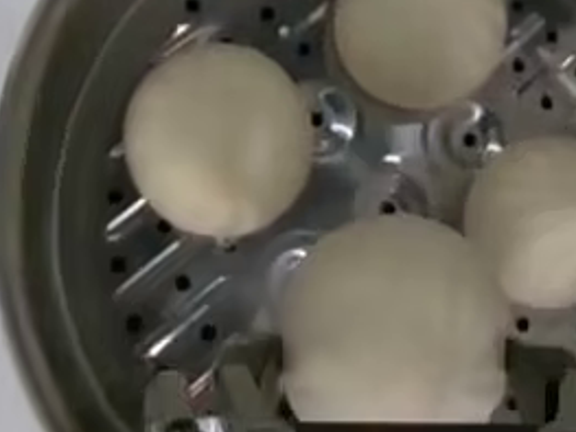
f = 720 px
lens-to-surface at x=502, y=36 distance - 29.7 centimetres
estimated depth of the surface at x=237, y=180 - 27.4 centimetres
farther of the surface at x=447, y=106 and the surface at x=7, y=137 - The surface at x=447, y=106
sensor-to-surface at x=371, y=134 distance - 31.9 centimetres
